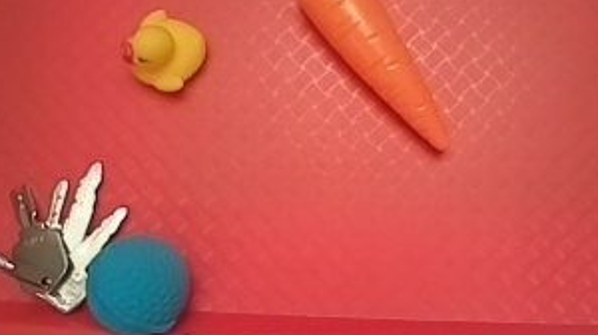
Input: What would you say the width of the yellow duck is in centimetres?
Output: 3.0
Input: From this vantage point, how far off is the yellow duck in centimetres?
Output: 27.7
